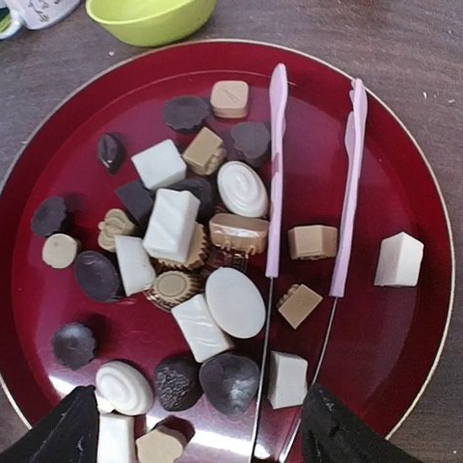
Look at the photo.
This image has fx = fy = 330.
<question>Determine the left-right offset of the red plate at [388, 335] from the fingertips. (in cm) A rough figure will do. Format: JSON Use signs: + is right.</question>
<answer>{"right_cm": 11}</answer>
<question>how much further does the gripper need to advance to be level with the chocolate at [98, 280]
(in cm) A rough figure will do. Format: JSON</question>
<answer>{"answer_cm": 10}</answer>
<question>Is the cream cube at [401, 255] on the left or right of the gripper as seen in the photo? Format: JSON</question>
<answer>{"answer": "right"}</answer>
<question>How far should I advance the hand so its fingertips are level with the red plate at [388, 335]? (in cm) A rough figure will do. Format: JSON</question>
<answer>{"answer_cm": 6}</answer>
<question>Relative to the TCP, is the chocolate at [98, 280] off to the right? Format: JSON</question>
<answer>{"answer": false}</answer>
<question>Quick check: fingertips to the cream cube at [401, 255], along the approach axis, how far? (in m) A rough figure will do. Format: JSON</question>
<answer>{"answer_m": 0.06}</answer>
